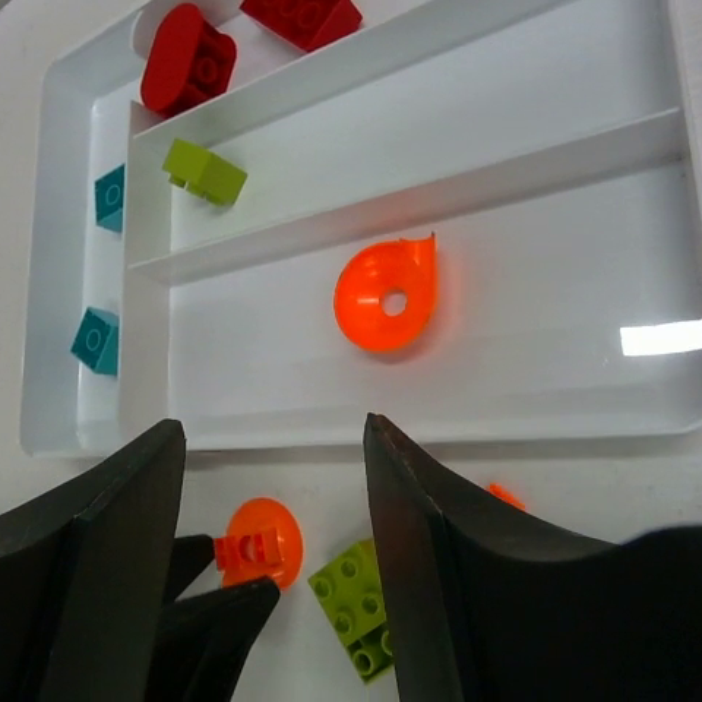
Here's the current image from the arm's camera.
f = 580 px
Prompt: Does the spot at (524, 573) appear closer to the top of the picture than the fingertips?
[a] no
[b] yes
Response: a

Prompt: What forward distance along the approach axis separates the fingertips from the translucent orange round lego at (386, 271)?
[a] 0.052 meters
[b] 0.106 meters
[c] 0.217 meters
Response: b

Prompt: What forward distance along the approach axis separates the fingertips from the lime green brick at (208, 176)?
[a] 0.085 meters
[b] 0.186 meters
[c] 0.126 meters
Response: b

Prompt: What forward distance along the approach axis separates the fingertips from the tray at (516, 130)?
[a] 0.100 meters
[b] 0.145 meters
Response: b

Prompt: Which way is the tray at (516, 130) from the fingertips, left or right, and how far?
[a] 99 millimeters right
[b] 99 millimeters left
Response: a

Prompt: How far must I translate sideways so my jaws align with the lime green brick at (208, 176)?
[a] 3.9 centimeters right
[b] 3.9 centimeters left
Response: b

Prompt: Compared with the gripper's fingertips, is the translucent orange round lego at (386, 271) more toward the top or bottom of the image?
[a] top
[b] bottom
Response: a

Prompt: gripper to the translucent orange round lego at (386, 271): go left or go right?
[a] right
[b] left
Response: a

